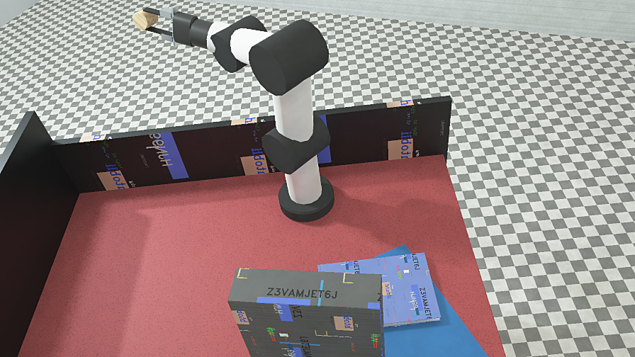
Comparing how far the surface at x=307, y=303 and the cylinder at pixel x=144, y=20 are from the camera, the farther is the cylinder at pixel x=144, y=20.
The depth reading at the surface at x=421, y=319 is 39.4 inches.
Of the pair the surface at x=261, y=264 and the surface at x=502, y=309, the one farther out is the surface at x=502, y=309.
